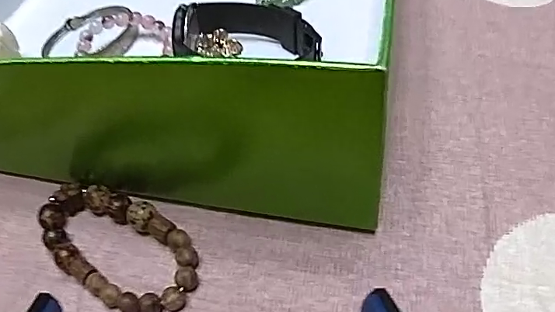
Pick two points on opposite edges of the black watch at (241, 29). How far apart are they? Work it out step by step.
True size ≈ 6.5 cm
Opposite edges: (173, 27), (318, 33)
Apparent size = √((318 − 173)² + (33 − 27)²) = 145 px
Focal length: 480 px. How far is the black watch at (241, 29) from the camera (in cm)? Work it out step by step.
Depth = focal length × true size / apparent size = 480 × 6.5 / 145 = 21.5 cm
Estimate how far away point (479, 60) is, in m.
0.198
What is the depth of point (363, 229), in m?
0.163
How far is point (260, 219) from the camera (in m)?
0.175
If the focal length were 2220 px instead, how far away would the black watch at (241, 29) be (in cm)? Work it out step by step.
Depth = focal length × true size / apparent size = 2220 × 6.5 / 145 = 99.5 cm
